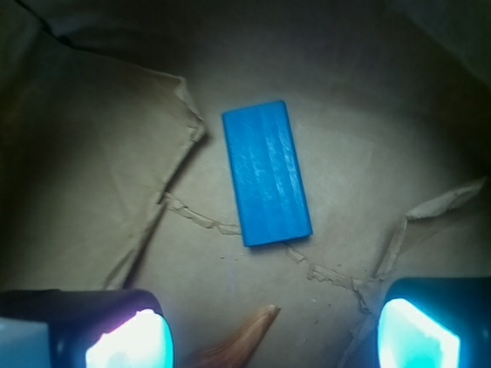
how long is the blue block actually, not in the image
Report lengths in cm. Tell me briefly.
I'd guess 6.1 cm.
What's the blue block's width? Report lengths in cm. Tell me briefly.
Approximately 2.9 cm.
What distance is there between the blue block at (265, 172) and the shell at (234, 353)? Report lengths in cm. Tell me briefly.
Roughly 8.0 cm.
